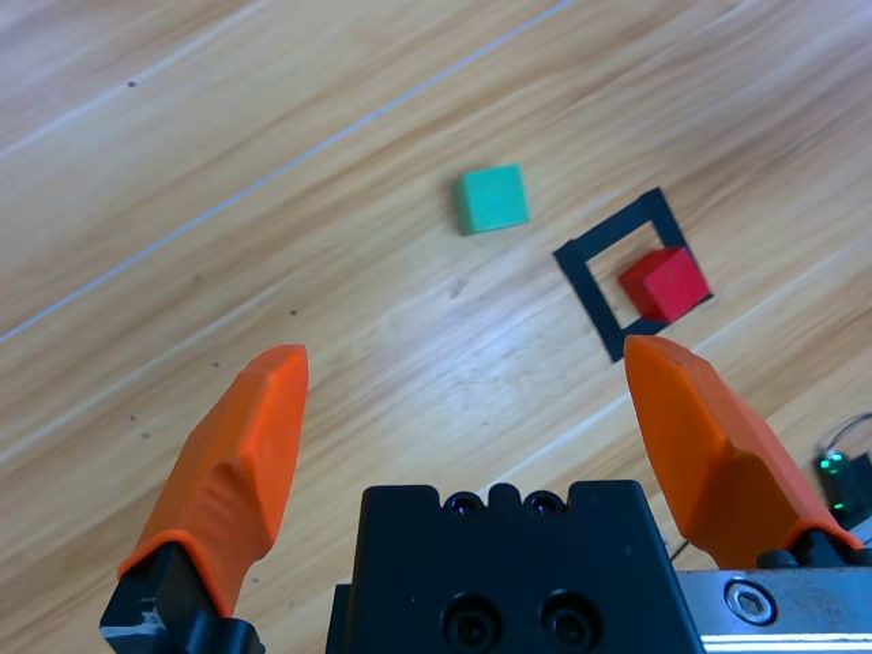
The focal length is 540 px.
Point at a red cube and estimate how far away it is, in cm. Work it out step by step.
Location: (664, 282)
Opposite edges: (635, 304), (695, 264)
Size in pixels = sqrt((695 - 635)**2 + (304 - 264)**2) = 72 px
Real size ~ 5.1 cm
Distance from the camera = focal length * real size / size in pixels = 540 * 5.1 / 72 = 38.2 cm
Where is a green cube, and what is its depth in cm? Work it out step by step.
Location: (488, 196)
Opposite edges: (456, 206), (523, 193)
Size in pixels = sqrt((523 - 456)**2 + (206 - 193)**2) = 68 px
Real size ~ 4.7 cm
Distance from the camera = focal length * real size / size in pixels = 540 * 4.7 / 68 = 37.3 cm
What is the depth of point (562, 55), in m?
0.397
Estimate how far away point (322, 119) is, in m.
0.377
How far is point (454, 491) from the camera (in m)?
0.421
